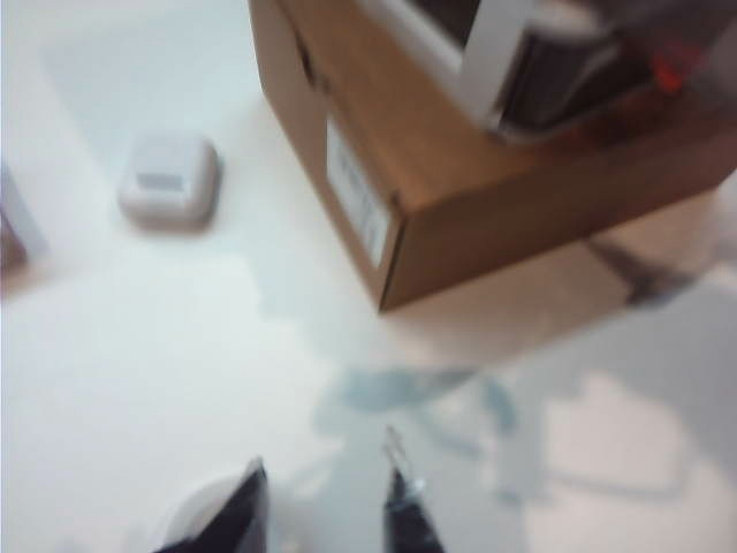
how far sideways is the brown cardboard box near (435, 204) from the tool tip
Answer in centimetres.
right: 2.9
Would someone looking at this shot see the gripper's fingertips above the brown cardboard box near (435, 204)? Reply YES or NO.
NO
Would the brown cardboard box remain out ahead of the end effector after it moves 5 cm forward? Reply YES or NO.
YES
